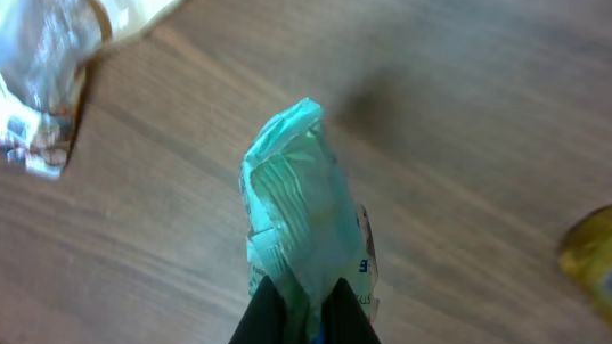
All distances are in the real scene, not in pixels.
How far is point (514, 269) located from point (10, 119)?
367 mm

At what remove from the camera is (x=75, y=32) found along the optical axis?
0.247m

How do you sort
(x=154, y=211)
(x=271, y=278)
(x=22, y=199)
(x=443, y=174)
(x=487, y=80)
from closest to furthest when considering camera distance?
(x=271, y=278) → (x=487, y=80) → (x=443, y=174) → (x=154, y=211) → (x=22, y=199)

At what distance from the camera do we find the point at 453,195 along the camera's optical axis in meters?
0.243

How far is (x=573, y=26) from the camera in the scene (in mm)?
201

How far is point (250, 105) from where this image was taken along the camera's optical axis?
256 millimetres

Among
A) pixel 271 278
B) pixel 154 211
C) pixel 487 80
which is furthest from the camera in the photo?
pixel 154 211

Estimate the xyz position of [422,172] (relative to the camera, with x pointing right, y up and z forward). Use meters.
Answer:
(0.077, 0.000, 0.243)

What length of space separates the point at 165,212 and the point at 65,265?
0.122m

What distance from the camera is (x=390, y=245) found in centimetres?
26.2

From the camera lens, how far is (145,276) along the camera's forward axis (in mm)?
319

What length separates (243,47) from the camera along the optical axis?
0.245 metres

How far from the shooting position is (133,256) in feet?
1.038

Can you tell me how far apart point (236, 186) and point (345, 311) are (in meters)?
0.211

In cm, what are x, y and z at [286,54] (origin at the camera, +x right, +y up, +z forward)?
(-1.3, 7.7, 24.1)

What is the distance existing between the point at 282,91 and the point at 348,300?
0.190m

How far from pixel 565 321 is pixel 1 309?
0.490m

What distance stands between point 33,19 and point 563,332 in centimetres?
42.2

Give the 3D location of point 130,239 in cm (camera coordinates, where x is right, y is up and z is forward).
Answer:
(-14.5, -5.6, 31.2)

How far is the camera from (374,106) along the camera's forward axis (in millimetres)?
238

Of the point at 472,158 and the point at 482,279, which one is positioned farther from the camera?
the point at 482,279

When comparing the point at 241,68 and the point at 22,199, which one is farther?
the point at 22,199

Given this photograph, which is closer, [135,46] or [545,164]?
[545,164]
